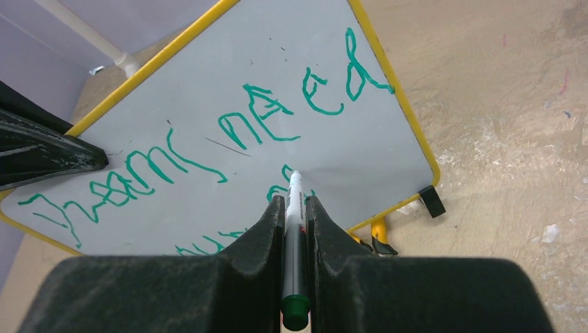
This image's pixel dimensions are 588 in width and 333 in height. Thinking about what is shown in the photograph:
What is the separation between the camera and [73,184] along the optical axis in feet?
0.710

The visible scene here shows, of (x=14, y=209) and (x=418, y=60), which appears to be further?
(x=418, y=60)

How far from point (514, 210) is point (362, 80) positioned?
17.4 cm

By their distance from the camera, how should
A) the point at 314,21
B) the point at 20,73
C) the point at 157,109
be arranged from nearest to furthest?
the point at 314,21 < the point at 157,109 < the point at 20,73

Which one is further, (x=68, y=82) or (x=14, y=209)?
(x=68, y=82)

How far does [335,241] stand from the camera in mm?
102

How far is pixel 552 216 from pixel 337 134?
18.5 centimetres

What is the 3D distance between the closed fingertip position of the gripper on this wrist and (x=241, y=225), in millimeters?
119

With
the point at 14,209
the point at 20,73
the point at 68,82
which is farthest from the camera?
the point at 68,82

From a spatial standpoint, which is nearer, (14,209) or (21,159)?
(21,159)

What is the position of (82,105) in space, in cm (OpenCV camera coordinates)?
(-54.1, -16.2, 74.1)

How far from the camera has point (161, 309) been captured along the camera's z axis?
34 mm

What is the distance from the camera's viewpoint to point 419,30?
0.363m

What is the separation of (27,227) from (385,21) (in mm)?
435

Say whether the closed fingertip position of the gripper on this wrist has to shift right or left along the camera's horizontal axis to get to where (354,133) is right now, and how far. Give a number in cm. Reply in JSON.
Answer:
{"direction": "right", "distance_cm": 4.1}

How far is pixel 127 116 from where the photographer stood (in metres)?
0.190

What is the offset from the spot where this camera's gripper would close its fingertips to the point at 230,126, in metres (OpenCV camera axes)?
(-0.044, -0.056, 0.053)

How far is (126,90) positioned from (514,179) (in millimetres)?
305

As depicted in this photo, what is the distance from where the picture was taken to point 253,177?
0.749 ft

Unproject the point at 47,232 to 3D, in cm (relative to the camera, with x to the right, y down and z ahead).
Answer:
(-20.4, 5.0, 24.0)

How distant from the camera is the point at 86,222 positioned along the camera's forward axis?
238mm

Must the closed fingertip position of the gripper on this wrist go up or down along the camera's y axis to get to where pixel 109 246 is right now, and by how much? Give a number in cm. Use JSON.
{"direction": "down", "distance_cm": 3.9}

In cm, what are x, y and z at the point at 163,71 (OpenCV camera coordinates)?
(-8.1, -5.9, 17.7)

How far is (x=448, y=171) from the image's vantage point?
28.4cm

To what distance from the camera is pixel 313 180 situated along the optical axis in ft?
0.775

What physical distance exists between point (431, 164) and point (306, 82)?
12.4 cm

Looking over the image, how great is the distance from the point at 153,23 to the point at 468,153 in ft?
2.340
